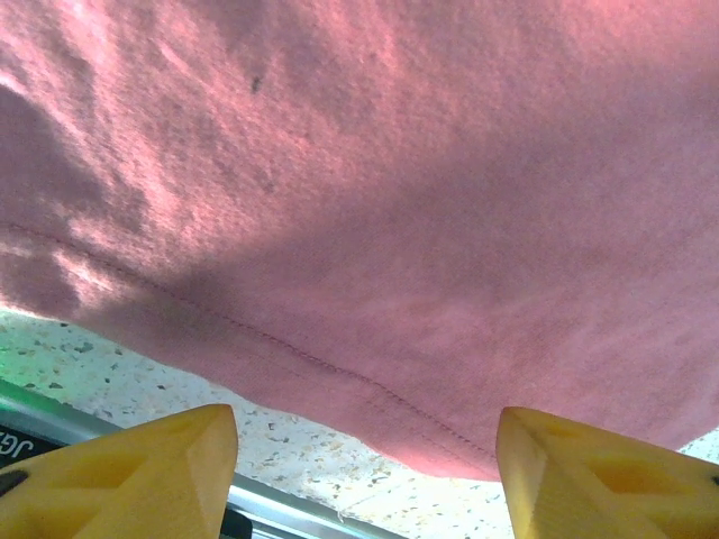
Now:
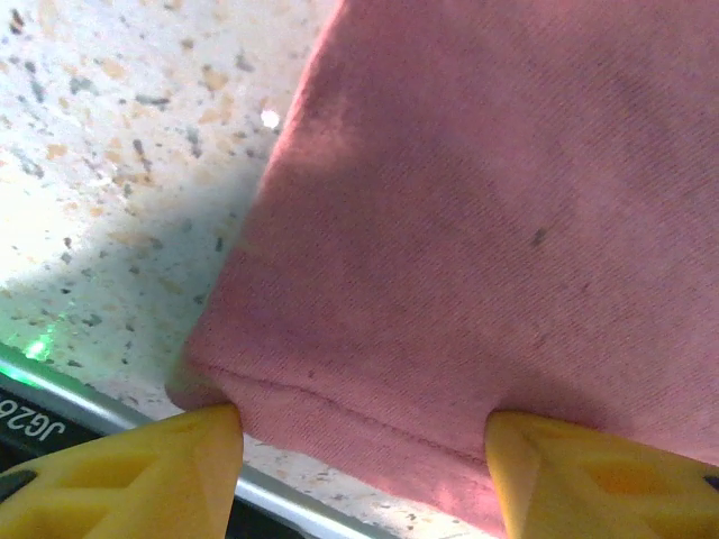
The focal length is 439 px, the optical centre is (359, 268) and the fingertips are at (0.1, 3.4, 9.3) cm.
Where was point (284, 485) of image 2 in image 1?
[238, 475]
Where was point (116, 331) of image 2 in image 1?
[104, 356]
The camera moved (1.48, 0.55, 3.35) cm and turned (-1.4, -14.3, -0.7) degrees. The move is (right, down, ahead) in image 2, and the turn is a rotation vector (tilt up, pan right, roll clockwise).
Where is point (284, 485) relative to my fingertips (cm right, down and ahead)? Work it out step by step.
Same point in image 1: (238, 475)
Lens distortion: small
Without the rotation = (238, 475) rotated by (1.4, 14.3, 0.7) degrees = (349, 454)
Parallax in x = 349 - 284 = 65 px
Pixels from centre = 349 - 359 = -10 px
Depth = (focal length × move right - pixels from centre × move ahead) / parallax = (439 × 1.48 - (-10) × 3.35) / 65 = (649.72 - (-33.5)) / 65 = 683.22 / 65 = 10.5 cm
Right of the camera = (x - centre x) × depth / focal length = (284 - 359) × 10.5 / 439 = -1.8 cm
Down from the camera = (y - centre y) × depth / focal length = (485 - 268) × 10.5 / 439 = 5.2 cm
From the fingertips = (right, down, depth) - fingertips = (-1.8, 5.2, 10.5) - (0.1, 3.4, 9.3) = (-1.9, 1.8, 1.2) cm
Between the fingers? no
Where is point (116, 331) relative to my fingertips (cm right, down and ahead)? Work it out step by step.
Same point in image 1: (104, 356)
Lens distortion: small
Without the rotation = (104, 356) rotated by (1.4, 14.3, 0.7) degrees = (234, 334)
Parallax in x = 234 - 116 = 118 px
Pixels from centre = 234 - 359 = -125 px
Depth = (focal length × move right - pixels from centre × move ahead) / parallax = (439 × 1.48 - (-125) × 3.35) / 118 = (649.72 - (-418.75)) / 118 = 1068.47 / 118 = 9.1 cm
Right of the camera = (x - centre x) × depth / focal length = (116 - 359) × 9.1 / 439 = -5.0 cm
Down from the camera = (y - centre y) × depth / focal length = (331 - 268) × 9.1 / 439 = 1.3 cm
From the fingertips = (right, down, depth) - fingertips = (-5.0, 1.3, 9.1) - (0.1, 3.4, 9.3) = (-5.1, -2.1, -0.2) cm
Between the fingers? no
